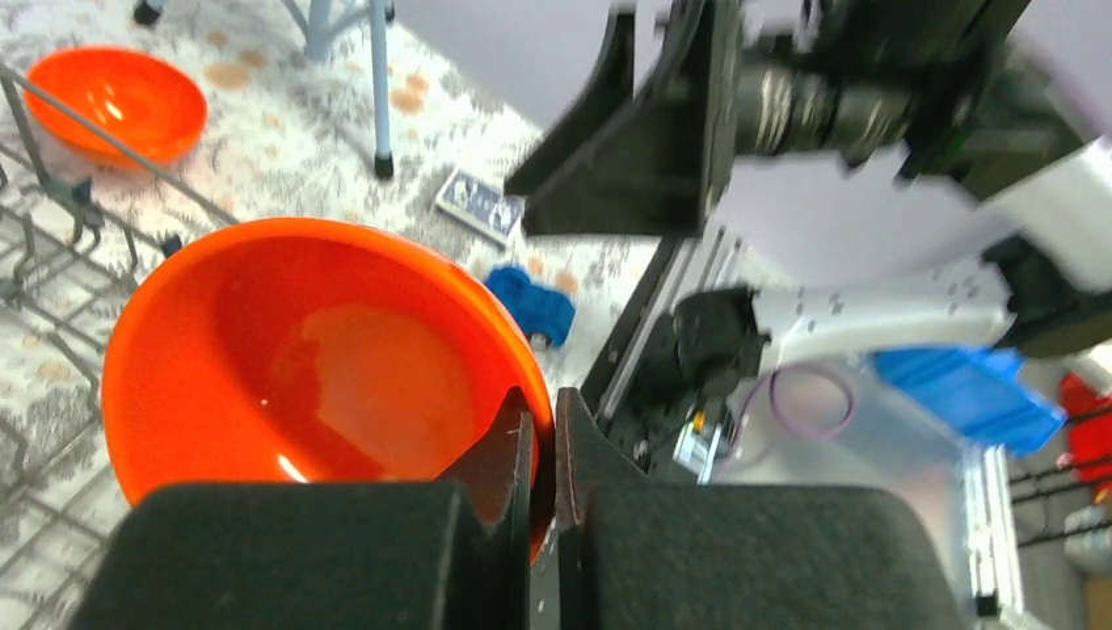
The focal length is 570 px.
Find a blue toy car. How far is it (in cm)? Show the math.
Pixel: (542, 309)
Edge pixels: (507, 267), (565, 340)
Span in the image = √((565 − 507)² + (340 − 267)²) = 93 px
Real span ≈ 9.2 cm
Depth = focal length × real span / span in the image = 570 × 9.2 / 93 = 56.4 cm
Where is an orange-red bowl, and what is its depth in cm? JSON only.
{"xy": [121, 85], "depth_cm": 45.6}
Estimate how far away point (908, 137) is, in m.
0.28
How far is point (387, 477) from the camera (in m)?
0.18
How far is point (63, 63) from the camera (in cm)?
43.1
